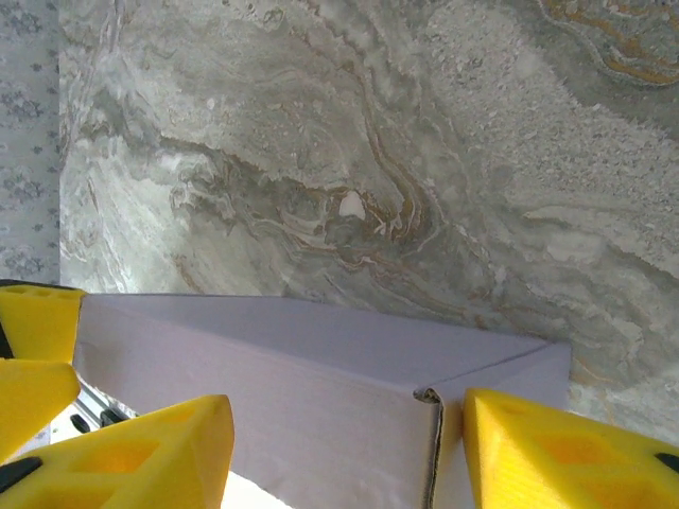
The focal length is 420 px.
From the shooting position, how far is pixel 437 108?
0.23 m

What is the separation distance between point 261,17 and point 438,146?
7.38 inches

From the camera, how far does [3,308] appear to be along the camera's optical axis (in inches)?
8.47

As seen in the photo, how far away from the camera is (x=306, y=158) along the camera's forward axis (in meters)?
0.30

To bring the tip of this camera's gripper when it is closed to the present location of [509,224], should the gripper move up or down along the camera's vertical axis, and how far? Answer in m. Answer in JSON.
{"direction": "up", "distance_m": 0.051}

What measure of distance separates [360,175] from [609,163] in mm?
138

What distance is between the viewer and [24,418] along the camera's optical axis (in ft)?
0.49

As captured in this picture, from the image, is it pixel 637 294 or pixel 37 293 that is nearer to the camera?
pixel 637 294

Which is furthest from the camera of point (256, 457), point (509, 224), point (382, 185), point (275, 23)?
point (275, 23)

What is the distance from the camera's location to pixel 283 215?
316 mm

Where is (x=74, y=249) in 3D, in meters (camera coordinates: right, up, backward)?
(-0.371, 0.007, -0.572)

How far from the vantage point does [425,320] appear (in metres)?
0.25

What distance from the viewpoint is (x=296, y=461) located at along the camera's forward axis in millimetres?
115

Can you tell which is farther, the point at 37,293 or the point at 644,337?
the point at 37,293

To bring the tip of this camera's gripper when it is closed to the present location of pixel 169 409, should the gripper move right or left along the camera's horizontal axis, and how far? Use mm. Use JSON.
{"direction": "left", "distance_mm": 35}

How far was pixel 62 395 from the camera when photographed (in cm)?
15.9

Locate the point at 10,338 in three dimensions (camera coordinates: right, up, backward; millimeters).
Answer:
(-176, -45, -218)

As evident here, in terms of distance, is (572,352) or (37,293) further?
(37,293)

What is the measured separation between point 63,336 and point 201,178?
194 millimetres

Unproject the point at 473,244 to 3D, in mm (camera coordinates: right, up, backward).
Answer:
(73, 6, -227)

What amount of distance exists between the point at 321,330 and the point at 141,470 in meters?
0.11

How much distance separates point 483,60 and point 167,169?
0.32 meters

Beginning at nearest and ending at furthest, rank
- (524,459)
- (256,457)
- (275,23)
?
(524,459) < (256,457) < (275,23)

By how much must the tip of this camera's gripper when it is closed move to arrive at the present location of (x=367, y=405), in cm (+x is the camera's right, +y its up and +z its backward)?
(0.5, -0.1, -0.8)

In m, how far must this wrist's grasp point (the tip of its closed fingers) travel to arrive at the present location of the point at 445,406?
0.02

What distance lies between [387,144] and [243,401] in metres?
0.18

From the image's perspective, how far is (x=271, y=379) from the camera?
4.83 inches
